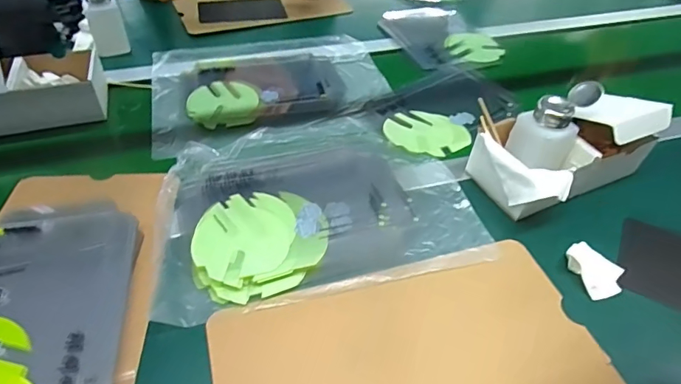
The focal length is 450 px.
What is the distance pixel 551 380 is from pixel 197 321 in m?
0.32

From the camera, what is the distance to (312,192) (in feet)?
1.72

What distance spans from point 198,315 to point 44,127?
1.368ft

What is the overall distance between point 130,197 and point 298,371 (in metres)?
0.33

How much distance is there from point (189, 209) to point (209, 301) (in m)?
0.11

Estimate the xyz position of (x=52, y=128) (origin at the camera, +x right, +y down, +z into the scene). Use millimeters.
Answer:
(-414, -92, 638)

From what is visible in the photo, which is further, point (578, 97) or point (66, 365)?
point (578, 97)

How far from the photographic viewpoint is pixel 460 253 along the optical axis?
48.4 centimetres

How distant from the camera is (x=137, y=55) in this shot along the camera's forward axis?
2.652 feet

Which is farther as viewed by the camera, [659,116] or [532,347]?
[659,116]

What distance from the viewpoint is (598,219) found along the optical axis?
1.773 ft

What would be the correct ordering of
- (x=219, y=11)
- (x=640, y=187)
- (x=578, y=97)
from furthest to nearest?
(x=219, y=11) > (x=640, y=187) > (x=578, y=97)

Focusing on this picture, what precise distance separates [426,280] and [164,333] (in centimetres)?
25.2

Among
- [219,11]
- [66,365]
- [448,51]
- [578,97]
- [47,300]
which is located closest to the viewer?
[66,365]

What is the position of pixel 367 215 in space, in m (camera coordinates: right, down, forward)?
(0.029, 0.026, 0.502)

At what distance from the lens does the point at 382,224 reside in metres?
0.49

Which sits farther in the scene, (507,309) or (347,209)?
(347,209)

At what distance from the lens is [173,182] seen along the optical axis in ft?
1.73

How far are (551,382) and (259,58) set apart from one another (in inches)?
24.53

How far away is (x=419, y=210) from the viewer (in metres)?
0.53

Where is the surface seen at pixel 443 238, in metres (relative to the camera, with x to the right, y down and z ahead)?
(0.112, 0.051, 0.499)

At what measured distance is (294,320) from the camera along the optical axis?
0.42 metres

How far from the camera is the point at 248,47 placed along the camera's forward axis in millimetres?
809
